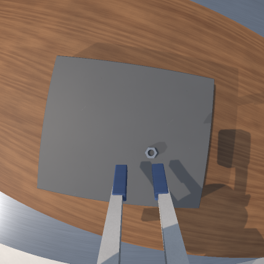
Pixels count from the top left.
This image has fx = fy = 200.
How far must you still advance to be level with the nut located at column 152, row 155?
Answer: 3.4 cm.
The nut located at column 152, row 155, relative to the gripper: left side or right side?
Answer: Right.
